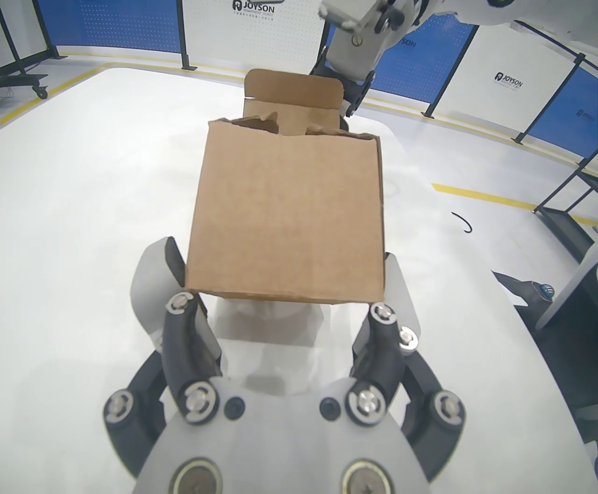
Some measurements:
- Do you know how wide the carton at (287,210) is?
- Looks like 8.3 cm.
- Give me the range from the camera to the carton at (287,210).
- Its depth is about 9.8 cm.
